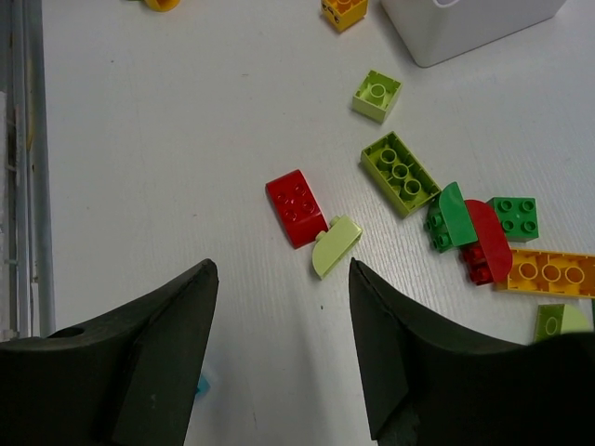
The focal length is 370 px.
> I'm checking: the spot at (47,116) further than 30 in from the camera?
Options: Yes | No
No
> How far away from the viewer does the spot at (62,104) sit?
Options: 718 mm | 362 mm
362 mm
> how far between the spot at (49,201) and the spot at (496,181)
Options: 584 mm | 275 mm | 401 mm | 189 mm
401 mm
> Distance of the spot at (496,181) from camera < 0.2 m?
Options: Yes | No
No
